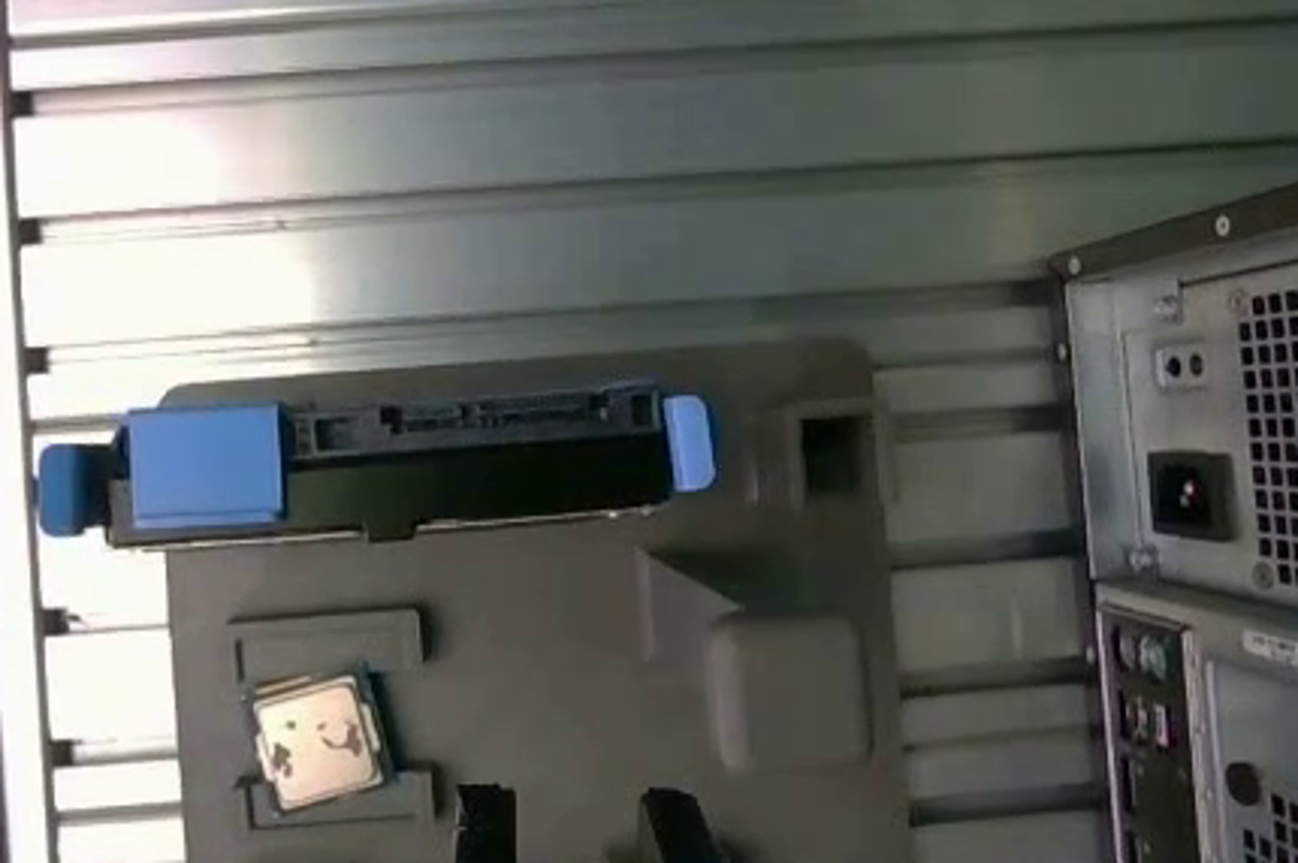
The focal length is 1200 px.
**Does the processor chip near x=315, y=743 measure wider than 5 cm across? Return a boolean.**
False

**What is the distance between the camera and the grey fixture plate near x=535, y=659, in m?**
Looks like 0.358 m.

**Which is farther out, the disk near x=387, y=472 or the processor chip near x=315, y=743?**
the processor chip

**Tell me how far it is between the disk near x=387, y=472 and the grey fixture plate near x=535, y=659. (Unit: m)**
Around 0.164 m.

